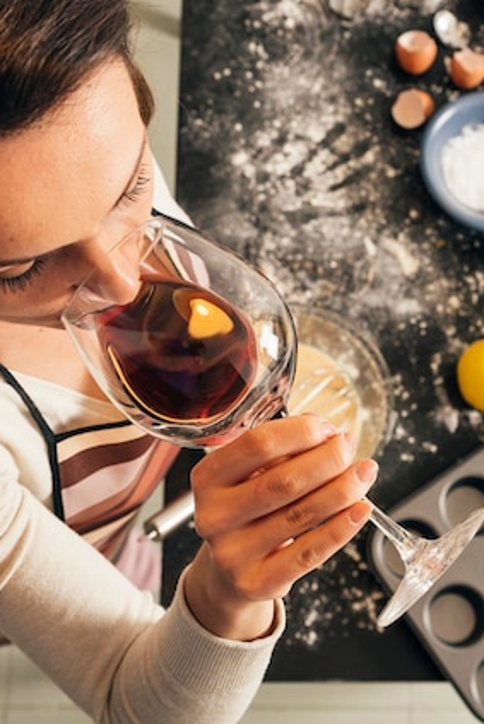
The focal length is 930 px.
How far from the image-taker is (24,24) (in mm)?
635

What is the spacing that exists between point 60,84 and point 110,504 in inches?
23.5

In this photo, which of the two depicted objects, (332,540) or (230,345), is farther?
(230,345)

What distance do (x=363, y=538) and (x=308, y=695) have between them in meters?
0.58

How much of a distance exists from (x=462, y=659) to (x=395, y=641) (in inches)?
3.2

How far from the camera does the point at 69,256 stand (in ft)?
2.33

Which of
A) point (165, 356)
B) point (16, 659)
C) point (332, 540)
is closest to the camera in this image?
point (332, 540)

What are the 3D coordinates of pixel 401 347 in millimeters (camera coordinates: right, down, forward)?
(215, -20, 1255)

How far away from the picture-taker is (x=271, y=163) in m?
1.31

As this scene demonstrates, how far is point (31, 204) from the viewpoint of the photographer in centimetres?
65

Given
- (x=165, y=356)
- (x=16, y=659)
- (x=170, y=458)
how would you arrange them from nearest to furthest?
(x=165, y=356), (x=170, y=458), (x=16, y=659)

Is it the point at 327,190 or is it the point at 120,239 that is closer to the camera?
the point at 120,239

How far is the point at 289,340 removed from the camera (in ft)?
2.63

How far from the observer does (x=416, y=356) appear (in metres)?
1.25

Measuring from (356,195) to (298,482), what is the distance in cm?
74

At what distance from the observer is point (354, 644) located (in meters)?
1.17

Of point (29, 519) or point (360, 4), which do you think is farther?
point (360, 4)

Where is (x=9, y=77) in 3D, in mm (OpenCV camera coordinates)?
(-156, -191, 625)

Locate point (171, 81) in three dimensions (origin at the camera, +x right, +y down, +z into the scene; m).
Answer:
(-0.15, -0.59, 1.93)

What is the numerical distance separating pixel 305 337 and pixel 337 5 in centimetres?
50

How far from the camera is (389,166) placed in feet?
4.27

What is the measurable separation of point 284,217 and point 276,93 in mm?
189

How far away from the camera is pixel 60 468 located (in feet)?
3.27
